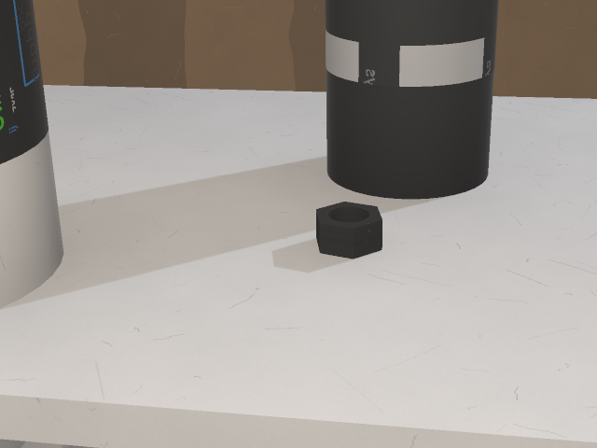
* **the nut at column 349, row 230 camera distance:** 0.290 metres.
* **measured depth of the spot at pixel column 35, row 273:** 0.278 metres.
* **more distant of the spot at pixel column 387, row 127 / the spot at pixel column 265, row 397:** The spot at pixel column 387, row 127.
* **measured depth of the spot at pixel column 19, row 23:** 0.258 metres.
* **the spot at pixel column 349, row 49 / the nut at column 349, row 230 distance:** 0.071 metres.
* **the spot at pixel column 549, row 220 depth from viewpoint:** 0.318 metres.
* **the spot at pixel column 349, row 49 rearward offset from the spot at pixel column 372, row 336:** 0.078 metres.
